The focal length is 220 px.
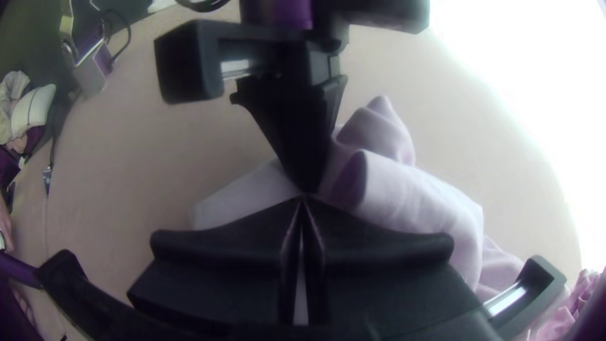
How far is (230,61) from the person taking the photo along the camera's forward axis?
0.063m

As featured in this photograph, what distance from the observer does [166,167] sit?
6.62 inches

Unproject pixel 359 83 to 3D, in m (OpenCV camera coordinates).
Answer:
(0.063, -0.070, 0.234)

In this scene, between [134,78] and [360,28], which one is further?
[360,28]

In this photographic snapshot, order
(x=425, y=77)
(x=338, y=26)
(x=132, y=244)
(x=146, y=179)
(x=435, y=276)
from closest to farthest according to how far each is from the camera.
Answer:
(x=435, y=276) < (x=338, y=26) < (x=132, y=244) < (x=146, y=179) < (x=425, y=77)

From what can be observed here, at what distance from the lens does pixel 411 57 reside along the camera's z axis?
276 millimetres

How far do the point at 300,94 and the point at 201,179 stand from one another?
11.6 cm

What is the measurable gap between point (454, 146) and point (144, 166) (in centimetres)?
31.4

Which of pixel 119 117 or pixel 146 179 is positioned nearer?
pixel 146 179

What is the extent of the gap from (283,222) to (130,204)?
0.173 m

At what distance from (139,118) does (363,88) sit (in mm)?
261

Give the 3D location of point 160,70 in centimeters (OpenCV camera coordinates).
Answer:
(-3.9, -2.0, 4.7)

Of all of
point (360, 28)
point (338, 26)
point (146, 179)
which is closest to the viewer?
point (338, 26)

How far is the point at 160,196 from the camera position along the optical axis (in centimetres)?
15.2

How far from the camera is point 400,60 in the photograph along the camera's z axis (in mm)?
267

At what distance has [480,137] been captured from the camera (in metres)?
0.199

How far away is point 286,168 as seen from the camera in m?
0.140

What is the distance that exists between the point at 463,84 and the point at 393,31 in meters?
0.150

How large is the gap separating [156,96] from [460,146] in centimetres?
35.6

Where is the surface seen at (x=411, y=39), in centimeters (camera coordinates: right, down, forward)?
(18.7, -18.4, 31.2)

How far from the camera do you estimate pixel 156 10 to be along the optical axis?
40.7 centimetres

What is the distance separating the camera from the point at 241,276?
0.036 metres

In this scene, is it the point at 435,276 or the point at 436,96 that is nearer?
the point at 435,276
